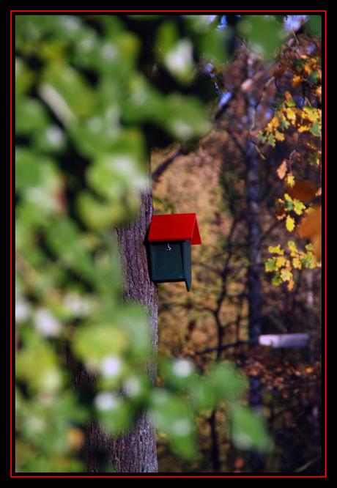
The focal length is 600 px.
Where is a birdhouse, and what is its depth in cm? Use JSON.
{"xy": [172, 247], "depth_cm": 231.1}
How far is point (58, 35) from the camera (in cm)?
116.0
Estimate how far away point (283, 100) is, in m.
3.351
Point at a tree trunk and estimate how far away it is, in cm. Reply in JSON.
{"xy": [145, 294], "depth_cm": 217.8}
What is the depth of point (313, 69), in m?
3.340
